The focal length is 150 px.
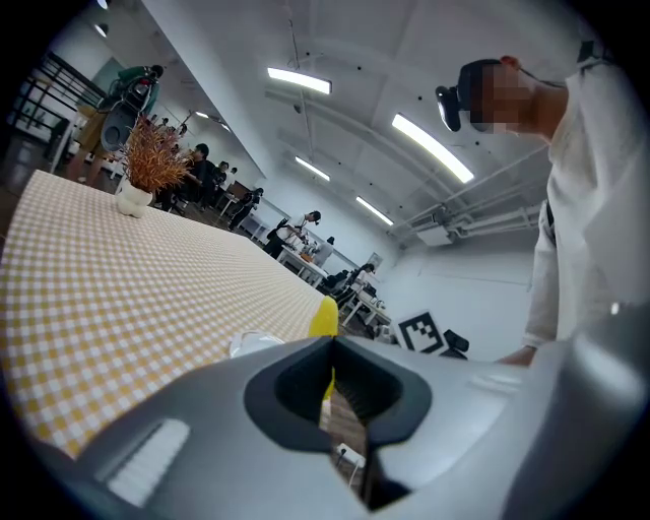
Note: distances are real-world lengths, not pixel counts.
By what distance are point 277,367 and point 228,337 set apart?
0.236 m

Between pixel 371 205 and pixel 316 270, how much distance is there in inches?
94.12

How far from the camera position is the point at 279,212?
5.005 meters

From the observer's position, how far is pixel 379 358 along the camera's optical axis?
0.234 ft

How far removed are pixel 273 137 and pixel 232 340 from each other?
5404 mm

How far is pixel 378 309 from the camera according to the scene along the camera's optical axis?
10.551 ft

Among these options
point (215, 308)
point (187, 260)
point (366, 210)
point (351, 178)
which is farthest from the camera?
point (366, 210)

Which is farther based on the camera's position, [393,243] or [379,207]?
[393,243]

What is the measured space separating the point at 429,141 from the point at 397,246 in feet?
12.789

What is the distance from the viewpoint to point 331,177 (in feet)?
14.231

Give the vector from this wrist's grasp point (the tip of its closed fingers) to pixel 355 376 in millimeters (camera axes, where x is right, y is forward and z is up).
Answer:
(8, -34, -16)

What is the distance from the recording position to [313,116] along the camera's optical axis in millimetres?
2505

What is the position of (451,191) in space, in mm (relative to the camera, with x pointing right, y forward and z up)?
(2239, 2217, 1214)

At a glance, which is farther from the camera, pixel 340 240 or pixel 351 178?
pixel 340 240

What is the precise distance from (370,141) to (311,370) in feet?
11.086

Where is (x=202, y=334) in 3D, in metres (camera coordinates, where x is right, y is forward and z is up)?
(-0.203, 0.191, -0.124)

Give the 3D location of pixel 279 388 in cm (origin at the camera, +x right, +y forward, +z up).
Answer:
(-2.5, 6.2, -6.7)

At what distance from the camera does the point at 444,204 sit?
208.8cm

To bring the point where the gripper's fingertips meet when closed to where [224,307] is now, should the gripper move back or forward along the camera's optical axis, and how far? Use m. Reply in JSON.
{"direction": "forward", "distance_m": 0.182}

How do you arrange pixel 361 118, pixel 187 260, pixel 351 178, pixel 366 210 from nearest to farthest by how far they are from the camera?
pixel 187 260, pixel 361 118, pixel 351 178, pixel 366 210

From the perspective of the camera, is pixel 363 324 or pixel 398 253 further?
pixel 398 253

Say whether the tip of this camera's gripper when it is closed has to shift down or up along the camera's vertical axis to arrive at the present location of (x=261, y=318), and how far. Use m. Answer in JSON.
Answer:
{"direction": "down", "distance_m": 0.099}

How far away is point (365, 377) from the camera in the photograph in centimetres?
7.1

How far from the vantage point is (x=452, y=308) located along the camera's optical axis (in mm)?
1978

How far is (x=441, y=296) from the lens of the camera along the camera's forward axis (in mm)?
2363

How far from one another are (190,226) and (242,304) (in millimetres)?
459

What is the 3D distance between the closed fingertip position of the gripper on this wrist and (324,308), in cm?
13.7
